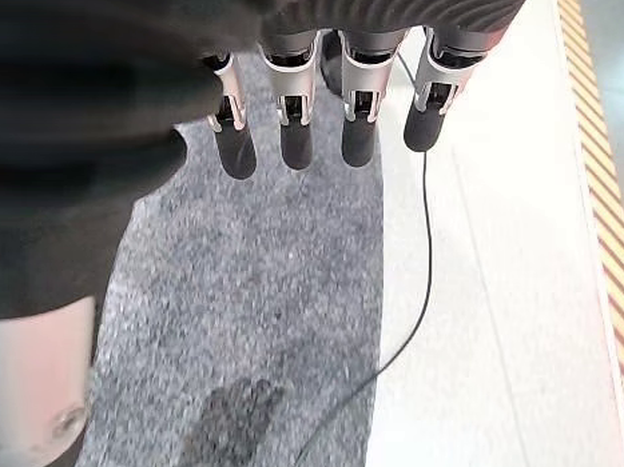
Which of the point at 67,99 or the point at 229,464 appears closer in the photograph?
the point at 67,99

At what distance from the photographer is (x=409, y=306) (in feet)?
2.08

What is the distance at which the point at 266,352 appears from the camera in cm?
53.6

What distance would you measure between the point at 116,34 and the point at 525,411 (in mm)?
710

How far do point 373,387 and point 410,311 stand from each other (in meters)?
0.13

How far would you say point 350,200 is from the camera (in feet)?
2.29

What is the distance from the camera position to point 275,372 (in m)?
0.53

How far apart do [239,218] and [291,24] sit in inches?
21.17

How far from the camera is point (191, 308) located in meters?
0.54

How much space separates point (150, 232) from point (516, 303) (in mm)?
582

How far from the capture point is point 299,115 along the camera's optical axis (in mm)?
166

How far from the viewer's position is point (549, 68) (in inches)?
43.07

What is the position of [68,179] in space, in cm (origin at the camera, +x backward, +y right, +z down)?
(-4.6, -2.6, -0.6)

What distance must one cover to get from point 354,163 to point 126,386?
15.67 inches

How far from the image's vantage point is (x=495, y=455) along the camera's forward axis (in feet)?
1.84

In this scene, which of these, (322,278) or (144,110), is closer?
(144,110)

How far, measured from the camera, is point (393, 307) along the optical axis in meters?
0.62

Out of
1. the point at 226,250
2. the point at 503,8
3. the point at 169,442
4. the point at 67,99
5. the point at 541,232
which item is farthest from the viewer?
the point at 541,232

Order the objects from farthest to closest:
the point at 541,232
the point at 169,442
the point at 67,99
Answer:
the point at 541,232
the point at 169,442
the point at 67,99

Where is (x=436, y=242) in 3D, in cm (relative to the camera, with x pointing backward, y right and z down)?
(-71.3, 21.0, 1.5)

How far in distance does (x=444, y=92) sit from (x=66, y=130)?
0.15 meters

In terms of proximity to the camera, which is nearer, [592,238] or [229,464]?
[229,464]

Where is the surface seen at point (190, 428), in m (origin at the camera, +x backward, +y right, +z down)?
(-0.473, -0.136, 0.219)
